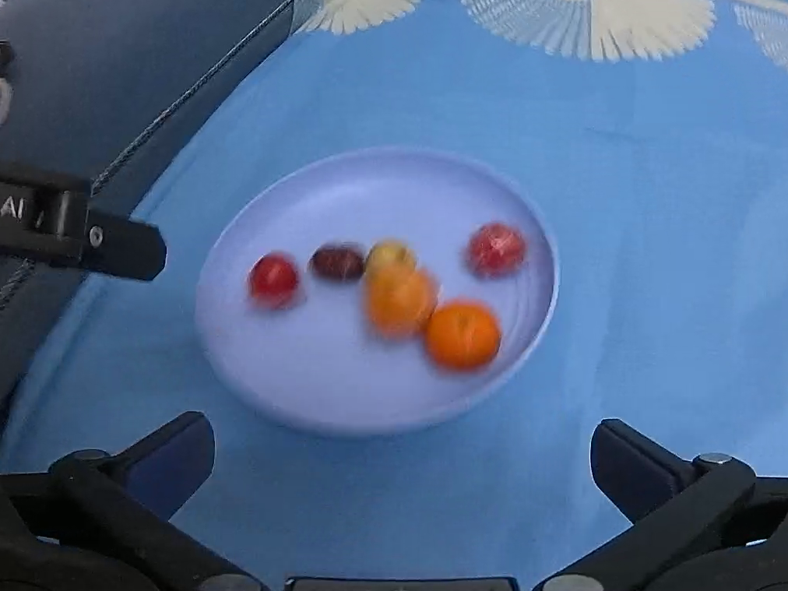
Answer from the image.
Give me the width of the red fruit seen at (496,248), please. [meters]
0.032
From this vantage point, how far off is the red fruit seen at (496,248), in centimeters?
31.6
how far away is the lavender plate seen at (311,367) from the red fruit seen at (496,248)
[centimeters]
11.9
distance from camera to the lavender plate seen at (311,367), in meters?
0.303
